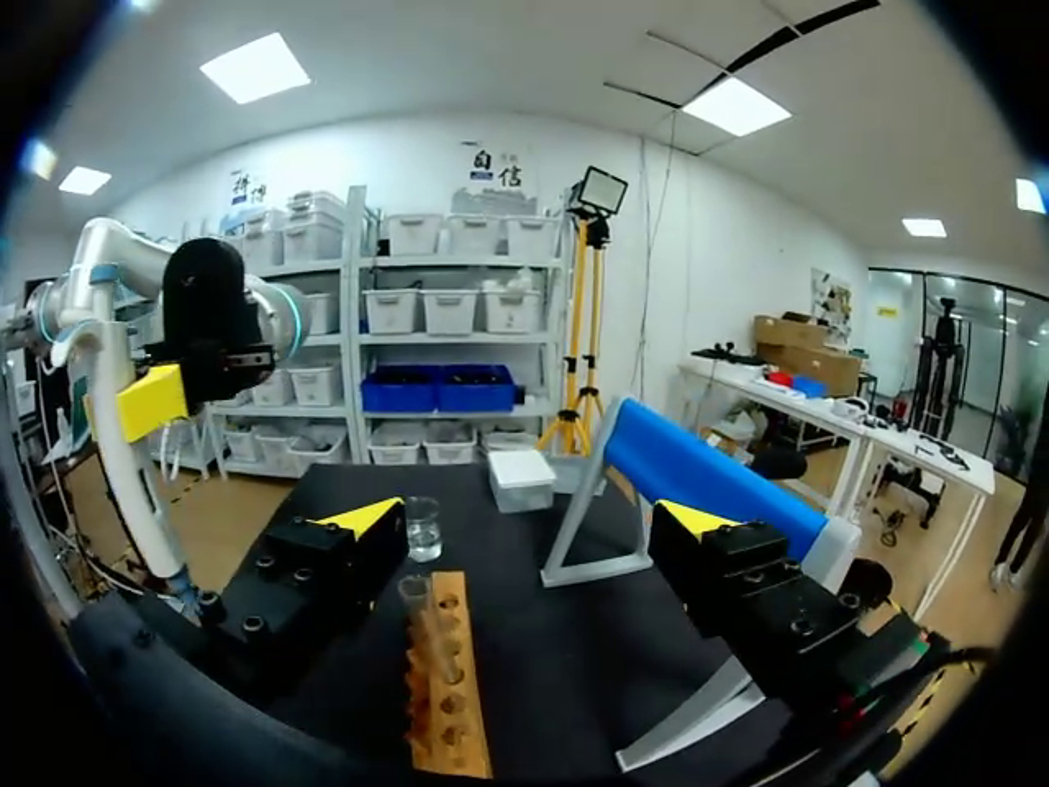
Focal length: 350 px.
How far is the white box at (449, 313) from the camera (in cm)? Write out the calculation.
Actual size ≈ 25.4 cm
Endpoints: (425, 313), (474, 313)
Size in the image = 474 − 425 = 49 px
Distance = focal length × actual size / size in the image = 350 × 25.4 / 49 = 181.4 cm
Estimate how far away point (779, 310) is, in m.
2.903
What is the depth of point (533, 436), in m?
2.219
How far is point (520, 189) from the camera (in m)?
2.177
